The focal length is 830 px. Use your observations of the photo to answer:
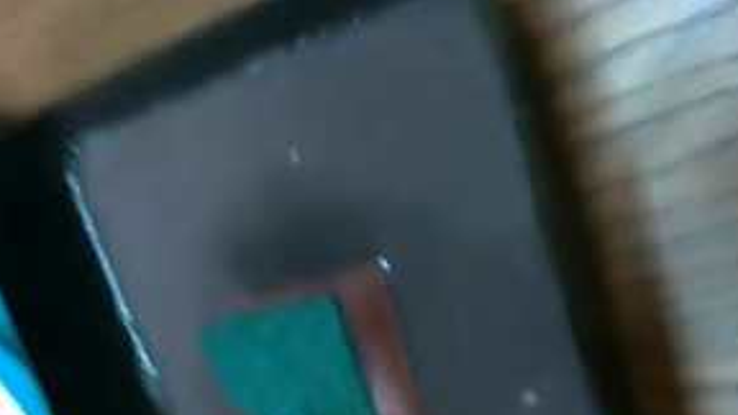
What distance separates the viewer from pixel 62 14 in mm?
284

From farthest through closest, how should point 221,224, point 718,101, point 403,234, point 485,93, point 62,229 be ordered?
1. point 62,229
2. point 221,224
3. point 403,234
4. point 485,93
5. point 718,101

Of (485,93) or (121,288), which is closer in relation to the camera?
(485,93)

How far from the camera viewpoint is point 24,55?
298 millimetres

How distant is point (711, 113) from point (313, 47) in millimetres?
106

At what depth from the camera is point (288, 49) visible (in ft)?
0.783

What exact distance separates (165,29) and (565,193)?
135mm

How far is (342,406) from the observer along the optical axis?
0.229 meters

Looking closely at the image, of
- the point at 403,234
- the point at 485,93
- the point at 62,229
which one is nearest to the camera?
the point at 485,93

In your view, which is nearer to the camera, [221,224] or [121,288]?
[221,224]

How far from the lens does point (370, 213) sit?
0.239m

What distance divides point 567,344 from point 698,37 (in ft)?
0.276

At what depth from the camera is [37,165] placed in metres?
0.281

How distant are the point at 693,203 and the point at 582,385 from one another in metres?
0.057

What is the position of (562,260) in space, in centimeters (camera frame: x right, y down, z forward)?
(5.0, 1.4, 21.4)

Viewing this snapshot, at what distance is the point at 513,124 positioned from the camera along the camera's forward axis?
21.1 centimetres

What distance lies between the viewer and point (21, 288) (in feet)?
0.905

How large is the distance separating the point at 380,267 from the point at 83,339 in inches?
4.52

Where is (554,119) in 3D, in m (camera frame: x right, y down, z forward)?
(0.047, -0.022, 0.209)

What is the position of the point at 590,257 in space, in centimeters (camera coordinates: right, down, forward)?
(5.8, 1.3, 21.3)

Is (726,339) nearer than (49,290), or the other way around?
(726,339)

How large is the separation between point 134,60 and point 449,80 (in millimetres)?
112

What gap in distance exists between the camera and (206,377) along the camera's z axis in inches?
11.39
